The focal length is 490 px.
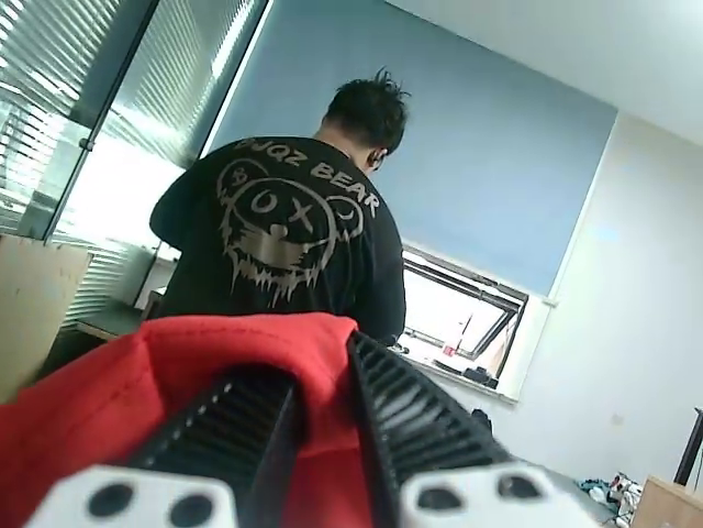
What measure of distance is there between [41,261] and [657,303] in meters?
2.437

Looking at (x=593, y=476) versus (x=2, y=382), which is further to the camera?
(x=593, y=476)

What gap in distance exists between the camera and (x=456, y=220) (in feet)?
7.277

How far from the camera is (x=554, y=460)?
223.8 centimetres

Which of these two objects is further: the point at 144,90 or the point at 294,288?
the point at 144,90

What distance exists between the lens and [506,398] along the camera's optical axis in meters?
2.218

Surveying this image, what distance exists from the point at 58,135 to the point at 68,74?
0.163m

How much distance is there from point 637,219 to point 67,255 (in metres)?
2.311

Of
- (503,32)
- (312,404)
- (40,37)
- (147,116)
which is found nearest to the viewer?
(312,404)

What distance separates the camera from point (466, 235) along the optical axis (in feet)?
7.287

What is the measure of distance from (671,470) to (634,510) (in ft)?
2.280

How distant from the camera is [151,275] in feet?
7.624

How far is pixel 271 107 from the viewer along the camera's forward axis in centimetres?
217.8

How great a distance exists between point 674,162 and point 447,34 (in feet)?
3.967

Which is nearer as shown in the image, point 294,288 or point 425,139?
point 294,288

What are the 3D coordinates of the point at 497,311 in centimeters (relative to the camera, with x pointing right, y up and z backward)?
(61.2, -21.7, -226.8)

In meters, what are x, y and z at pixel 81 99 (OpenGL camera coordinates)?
(-0.769, 0.450, -1.358)

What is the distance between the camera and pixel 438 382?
7.308ft

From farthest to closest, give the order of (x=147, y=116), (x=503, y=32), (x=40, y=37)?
(x=503, y=32) → (x=147, y=116) → (x=40, y=37)

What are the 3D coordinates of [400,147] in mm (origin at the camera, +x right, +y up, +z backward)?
(165, 518, -2205)

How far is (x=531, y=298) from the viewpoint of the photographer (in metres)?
2.248

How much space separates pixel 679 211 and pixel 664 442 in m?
1.062

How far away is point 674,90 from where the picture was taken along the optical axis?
206.5cm
